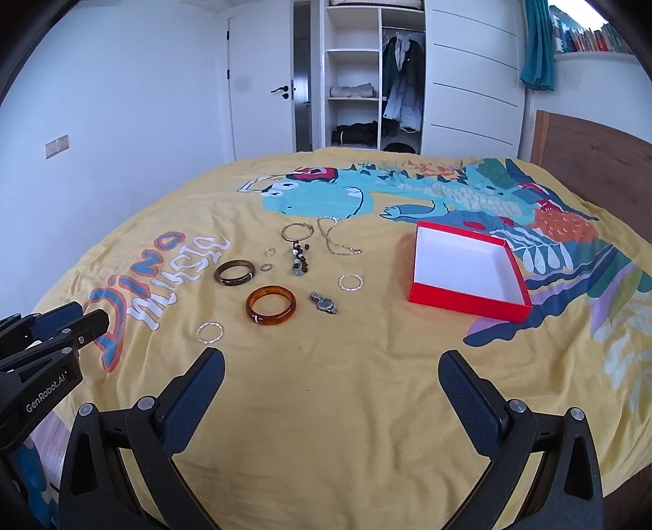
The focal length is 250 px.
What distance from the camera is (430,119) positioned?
1.295 metres

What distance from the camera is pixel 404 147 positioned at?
185.9 cm

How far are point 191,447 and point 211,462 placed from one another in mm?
29

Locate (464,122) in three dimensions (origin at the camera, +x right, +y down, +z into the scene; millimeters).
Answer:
(873, -1020, 1248)

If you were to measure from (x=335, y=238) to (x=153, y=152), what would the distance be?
179.6 centimetres

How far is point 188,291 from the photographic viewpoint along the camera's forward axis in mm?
366

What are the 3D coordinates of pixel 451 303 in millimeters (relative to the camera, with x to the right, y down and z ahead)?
(175, 37, 338)

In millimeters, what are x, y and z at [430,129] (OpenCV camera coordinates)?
(645, -965, 1336)

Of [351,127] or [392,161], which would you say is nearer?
[392,161]

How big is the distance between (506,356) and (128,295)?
63.0 cm

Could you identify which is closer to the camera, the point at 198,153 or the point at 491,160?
the point at 491,160

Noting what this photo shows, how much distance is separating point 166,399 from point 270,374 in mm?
220

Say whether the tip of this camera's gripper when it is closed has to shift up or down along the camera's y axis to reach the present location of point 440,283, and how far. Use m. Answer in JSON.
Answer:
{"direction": "up", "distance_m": 0.027}

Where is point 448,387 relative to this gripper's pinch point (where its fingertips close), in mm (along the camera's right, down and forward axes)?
(48, 10, -39)

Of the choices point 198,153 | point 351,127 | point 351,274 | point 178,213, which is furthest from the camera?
point 198,153

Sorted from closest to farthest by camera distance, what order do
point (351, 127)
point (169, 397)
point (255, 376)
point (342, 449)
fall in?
1. point (169, 397)
2. point (342, 449)
3. point (255, 376)
4. point (351, 127)

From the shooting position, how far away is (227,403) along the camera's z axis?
0.235 metres

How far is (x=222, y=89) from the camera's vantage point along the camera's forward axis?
1.774 metres

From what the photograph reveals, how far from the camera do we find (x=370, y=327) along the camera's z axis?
1.088ft

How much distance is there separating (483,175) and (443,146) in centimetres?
58.9

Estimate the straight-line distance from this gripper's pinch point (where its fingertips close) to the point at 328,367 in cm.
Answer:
16.7

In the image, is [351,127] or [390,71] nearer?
[390,71]

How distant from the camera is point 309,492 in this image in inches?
6.49

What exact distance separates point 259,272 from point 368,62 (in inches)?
79.35

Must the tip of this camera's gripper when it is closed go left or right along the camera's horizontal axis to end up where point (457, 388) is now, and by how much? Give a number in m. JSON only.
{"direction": "right", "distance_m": 0.049}

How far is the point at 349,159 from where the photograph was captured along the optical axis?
1065mm

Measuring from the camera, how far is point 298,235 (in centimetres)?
53.4
